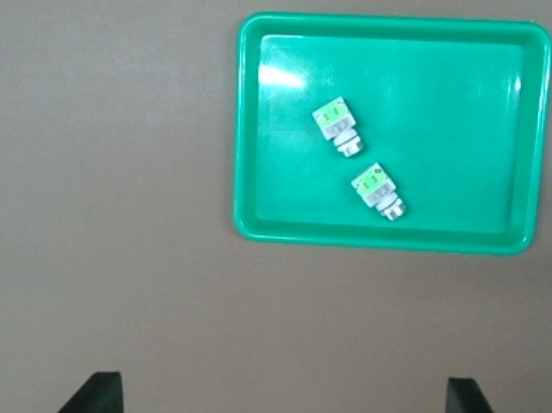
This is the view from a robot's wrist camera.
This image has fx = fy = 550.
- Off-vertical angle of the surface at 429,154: 90 deg
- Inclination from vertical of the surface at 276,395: 90 deg
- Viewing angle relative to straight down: 12 deg
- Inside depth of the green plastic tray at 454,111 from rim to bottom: 0.9 inches
